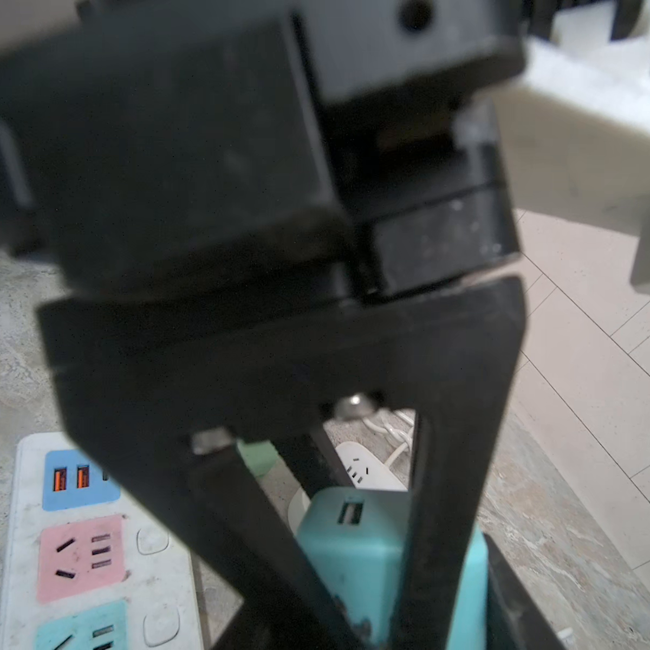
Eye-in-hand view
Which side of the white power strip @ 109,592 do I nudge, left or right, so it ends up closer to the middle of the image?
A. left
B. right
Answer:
A. left
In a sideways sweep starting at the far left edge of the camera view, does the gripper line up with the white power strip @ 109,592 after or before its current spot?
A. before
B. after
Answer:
A. before
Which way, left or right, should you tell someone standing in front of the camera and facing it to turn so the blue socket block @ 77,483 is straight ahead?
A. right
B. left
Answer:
A. right
